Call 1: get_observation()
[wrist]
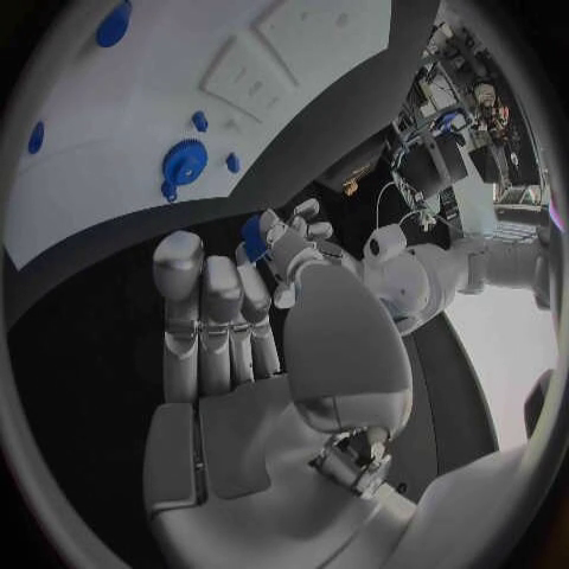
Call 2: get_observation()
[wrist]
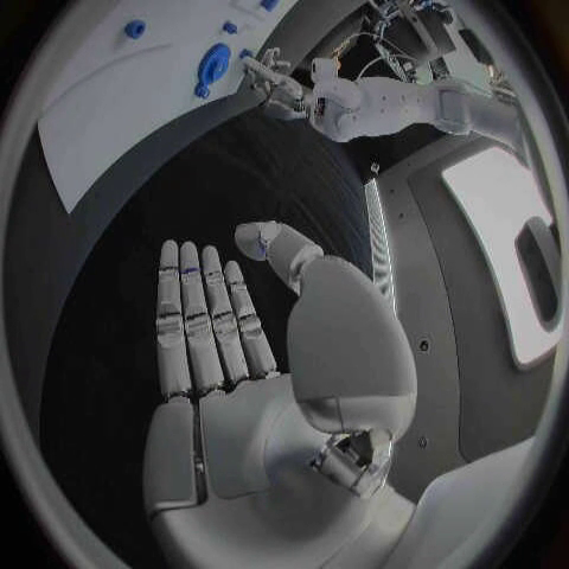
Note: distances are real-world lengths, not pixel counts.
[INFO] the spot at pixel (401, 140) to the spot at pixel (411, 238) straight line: 1.534 m.
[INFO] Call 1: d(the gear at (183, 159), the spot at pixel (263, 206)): 0.417 m.
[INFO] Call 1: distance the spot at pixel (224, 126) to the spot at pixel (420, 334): 2.271 m.
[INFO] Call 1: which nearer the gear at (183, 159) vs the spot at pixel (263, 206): The gear at (183, 159).
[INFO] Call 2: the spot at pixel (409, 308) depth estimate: 1.214 m.
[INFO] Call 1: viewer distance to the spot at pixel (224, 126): 0.154 m.
